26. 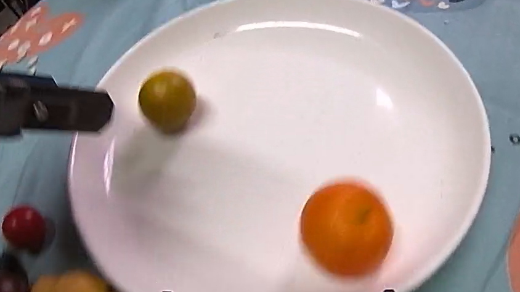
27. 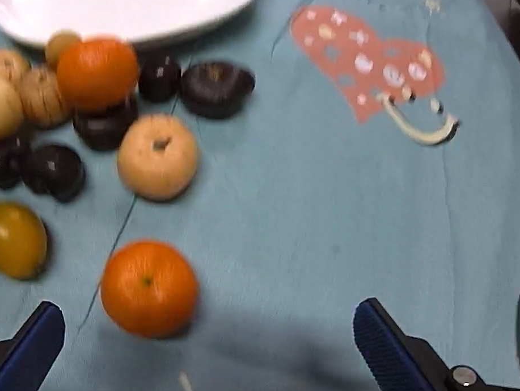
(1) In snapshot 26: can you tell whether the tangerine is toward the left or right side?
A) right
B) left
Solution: A)
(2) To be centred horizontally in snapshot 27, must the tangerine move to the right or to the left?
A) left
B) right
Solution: B)
